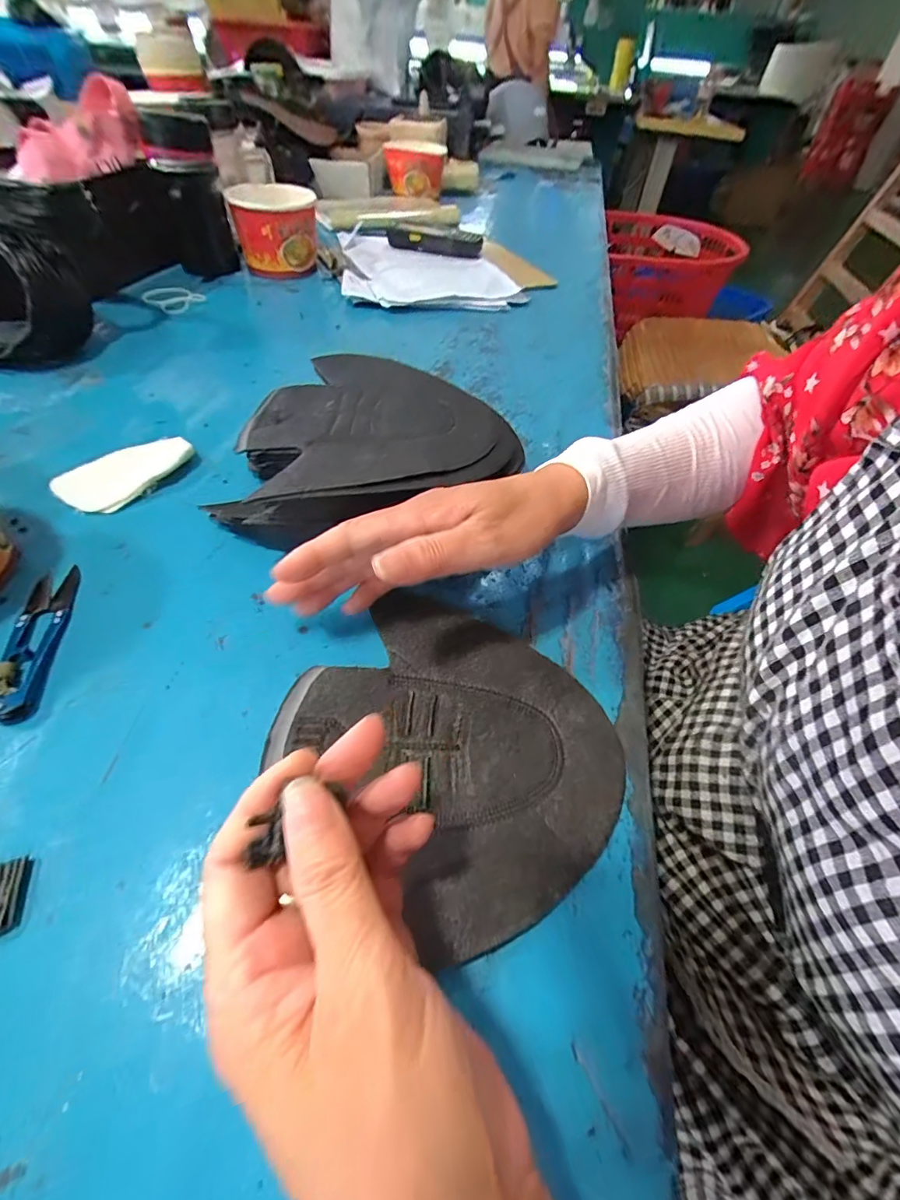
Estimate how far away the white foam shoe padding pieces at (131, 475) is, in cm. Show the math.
Endpoints: (61, 501), (193, 447)
Real span ≈ 11.2 cm
Apparent span = √((193 − 61)² + (501 − 447)²) = 143 px
Focal length ≈ 470 px
Depth = focal length × real span / apparent span = 470 × 11.2 / 143 = 36.8 cm
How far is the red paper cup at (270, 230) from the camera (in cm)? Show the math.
Endpoints: (270, 183), (270, 278)
Real span ≈ 13.3 cm
Apparent span = 278 − 183 = 95 px
Depth = focal length × real span / apparent span = 470 × 13.3 / 95 = 65.8 cm
